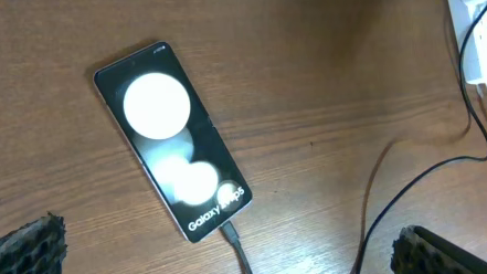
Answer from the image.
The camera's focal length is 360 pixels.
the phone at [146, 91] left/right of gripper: left
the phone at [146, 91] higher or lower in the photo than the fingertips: higher
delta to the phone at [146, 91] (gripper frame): left 7.6 cm; down 4.2 cm; forward 20.8 cm
